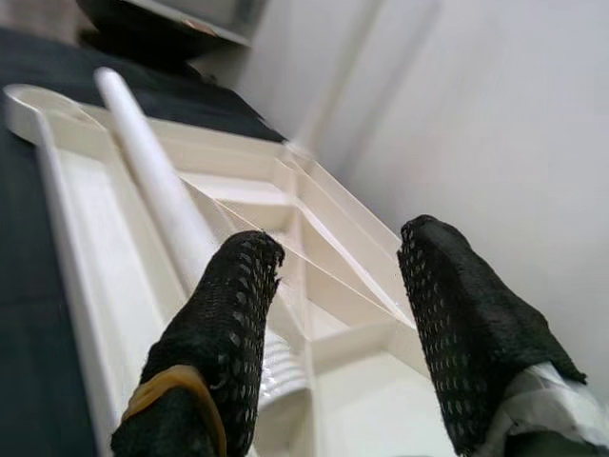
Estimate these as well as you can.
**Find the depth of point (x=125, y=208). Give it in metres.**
0.27 metres

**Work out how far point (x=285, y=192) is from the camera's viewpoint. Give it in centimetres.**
47 centimetres

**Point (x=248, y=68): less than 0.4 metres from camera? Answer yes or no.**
No

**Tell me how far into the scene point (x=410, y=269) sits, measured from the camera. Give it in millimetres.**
93 millimetres

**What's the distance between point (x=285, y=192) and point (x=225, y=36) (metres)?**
0.51 metres

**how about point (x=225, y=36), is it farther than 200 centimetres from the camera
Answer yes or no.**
No

